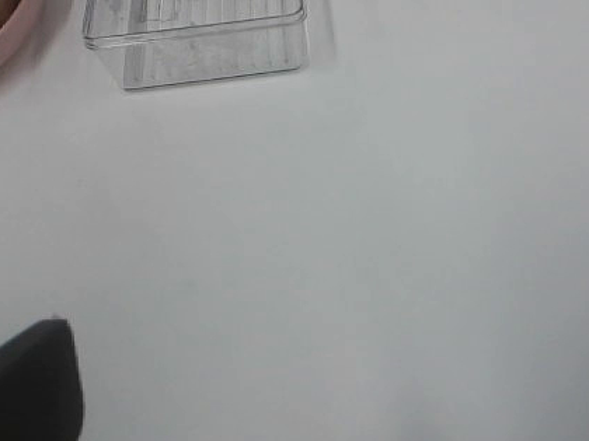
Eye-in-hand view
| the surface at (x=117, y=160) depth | 17 inches |
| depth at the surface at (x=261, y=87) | 17 inches |
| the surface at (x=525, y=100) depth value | 16 inches |
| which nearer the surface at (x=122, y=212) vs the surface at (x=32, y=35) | the surface at (x=122, y=212) |
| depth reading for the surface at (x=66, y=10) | 20 inches |
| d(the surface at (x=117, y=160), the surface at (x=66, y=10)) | 6 inches |
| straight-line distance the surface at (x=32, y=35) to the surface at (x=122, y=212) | 7 inches |
